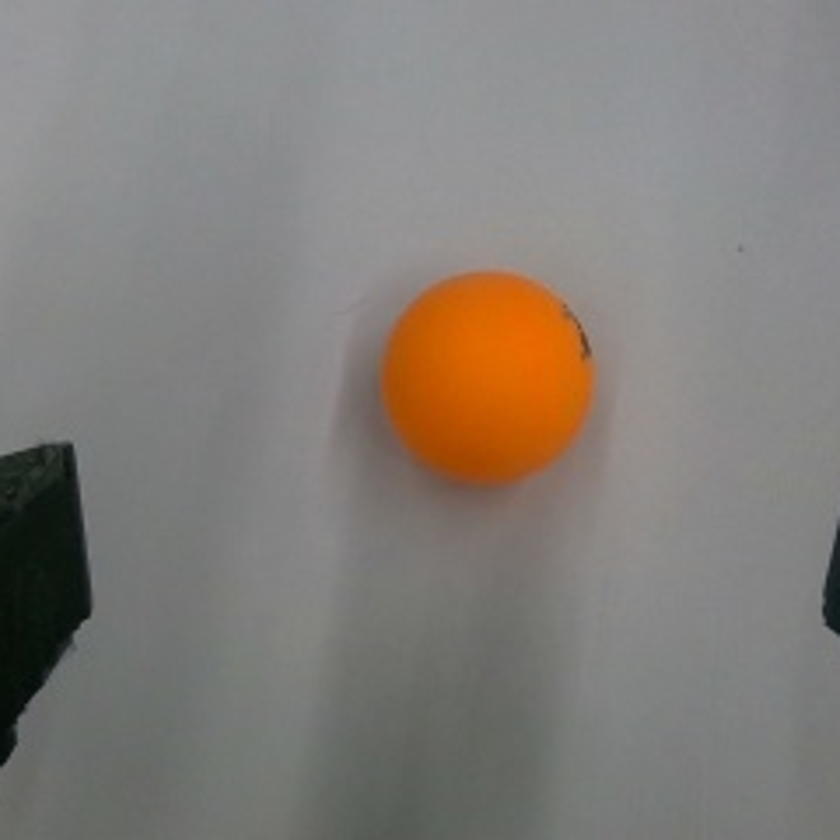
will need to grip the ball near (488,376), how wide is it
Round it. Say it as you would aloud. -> four centimetres
